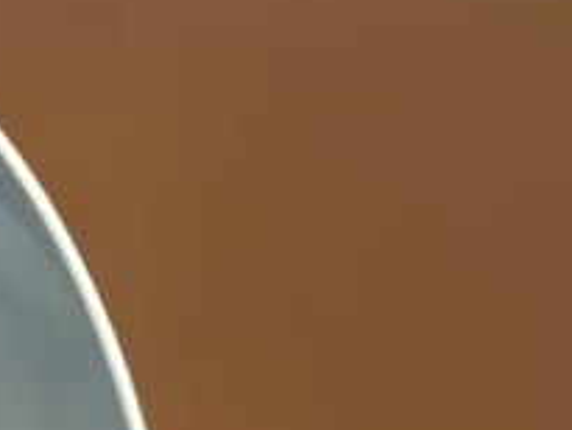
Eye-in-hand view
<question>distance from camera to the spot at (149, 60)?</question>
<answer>46.4 centimetres</answer>
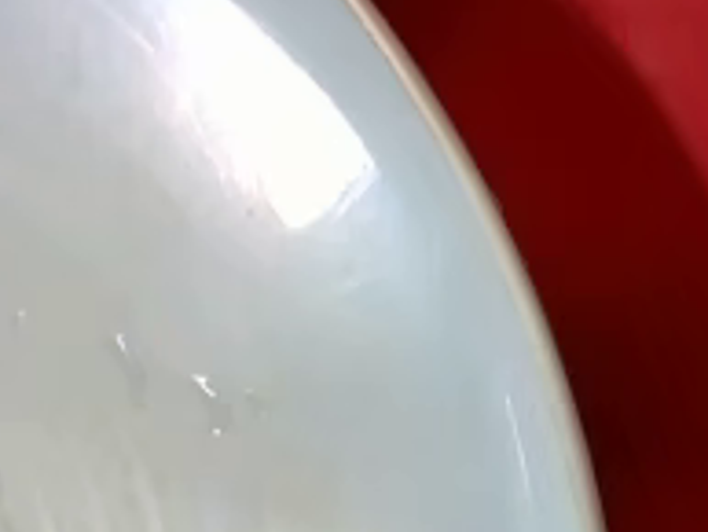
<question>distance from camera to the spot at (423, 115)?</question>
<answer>10.5 centimetres</answer>
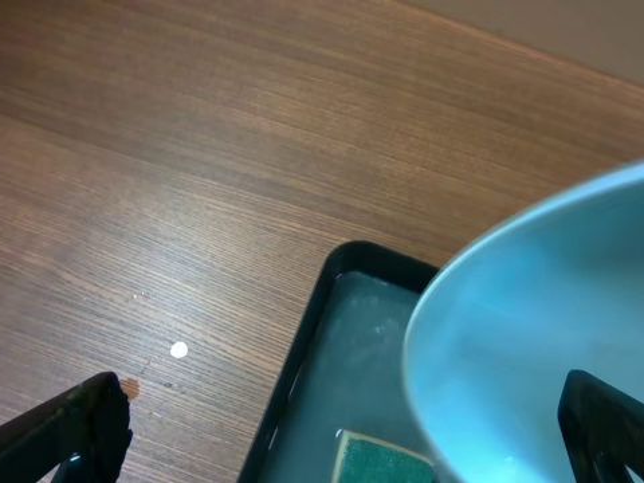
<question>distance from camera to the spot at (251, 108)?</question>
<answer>37.8 centimetres</answer>
